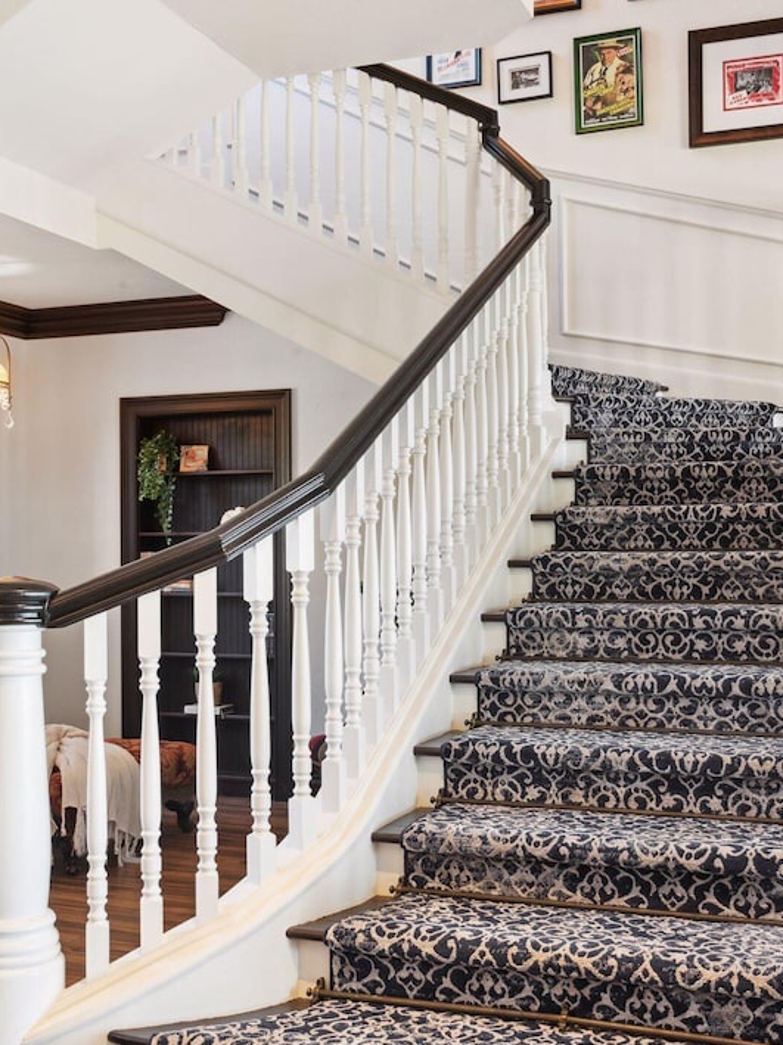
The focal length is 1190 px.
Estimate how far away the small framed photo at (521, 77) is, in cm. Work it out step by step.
Edges: (496, 77), (552, 77)
Physical size ~ 29.0 cm
Size in pixels = 552 - 496 = 56 px
Distance = focal length * physical size / size in pixels = 1190 * 29.0 / 56 = 616.2 cm
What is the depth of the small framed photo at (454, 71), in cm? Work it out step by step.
Edges: (425, 74), (482, 66)
Physical size ~ 30.7 cm
Size in pixels = sqrt((482 - 425)**2 + (74 - 66)**2) = 58 px
Distance = focal length * physical size / size in pixels = 1190 * 30.7 / 58 = 629.9 cm
